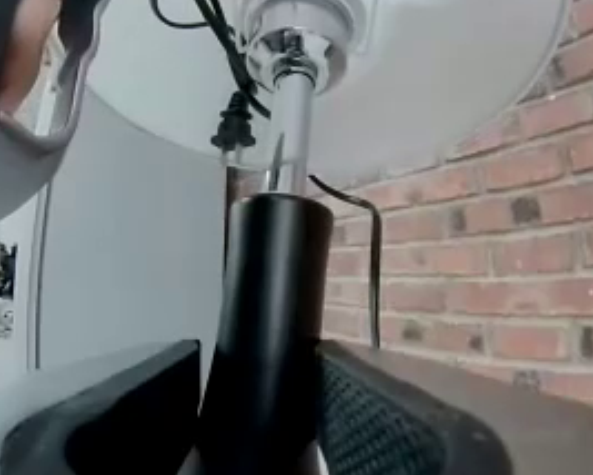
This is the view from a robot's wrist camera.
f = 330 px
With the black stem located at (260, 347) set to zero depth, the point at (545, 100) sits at 0.285 m.
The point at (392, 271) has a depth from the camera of 0.600 m.
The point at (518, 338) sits 0.427 m from the camera.
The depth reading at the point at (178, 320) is 0.877 m.
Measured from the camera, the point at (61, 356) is 0.684 m away.
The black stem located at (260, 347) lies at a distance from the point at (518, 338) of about 0.466 m.
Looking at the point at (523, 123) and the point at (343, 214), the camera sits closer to the point at (523, 123).
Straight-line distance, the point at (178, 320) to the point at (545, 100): 0.917 m.
